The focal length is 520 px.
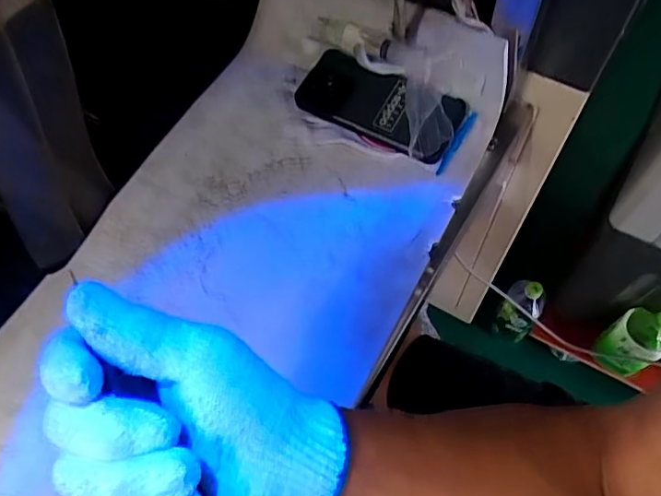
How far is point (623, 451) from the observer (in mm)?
312

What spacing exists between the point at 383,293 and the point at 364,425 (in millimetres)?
194

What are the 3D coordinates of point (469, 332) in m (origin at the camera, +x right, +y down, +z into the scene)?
(0.313, 0.190, 1.146)

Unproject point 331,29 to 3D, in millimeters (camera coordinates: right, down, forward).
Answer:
(2, -236, 583)

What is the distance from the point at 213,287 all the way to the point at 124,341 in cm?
25.7

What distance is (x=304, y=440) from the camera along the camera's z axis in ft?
0.834

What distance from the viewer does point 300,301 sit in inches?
18.51

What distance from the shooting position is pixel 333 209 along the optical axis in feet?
1.676

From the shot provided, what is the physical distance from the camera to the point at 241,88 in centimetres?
57.8

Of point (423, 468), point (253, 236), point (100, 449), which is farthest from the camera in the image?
point (253, 236)

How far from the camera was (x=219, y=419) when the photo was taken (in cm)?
23.1

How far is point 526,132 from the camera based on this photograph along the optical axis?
0.622m

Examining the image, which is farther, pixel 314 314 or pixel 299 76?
pixel 299 76

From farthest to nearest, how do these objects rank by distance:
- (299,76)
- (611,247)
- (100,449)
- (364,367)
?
1. (611,247)
2. (299,76)
3. (364,367)
4. (100,449)

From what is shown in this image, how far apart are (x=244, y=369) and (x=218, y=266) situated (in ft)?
0.837

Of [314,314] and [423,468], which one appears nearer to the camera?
[423,468]

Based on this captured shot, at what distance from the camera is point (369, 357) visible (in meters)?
0.454

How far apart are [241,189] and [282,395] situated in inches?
12.36

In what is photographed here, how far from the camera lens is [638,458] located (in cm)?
30.3

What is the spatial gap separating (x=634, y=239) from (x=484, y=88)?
1.418ft

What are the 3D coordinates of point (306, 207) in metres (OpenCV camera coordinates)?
(-0.023, -0.039, 0.517)

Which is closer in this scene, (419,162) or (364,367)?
(364,367)

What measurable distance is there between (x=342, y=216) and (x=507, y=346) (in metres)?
0.791
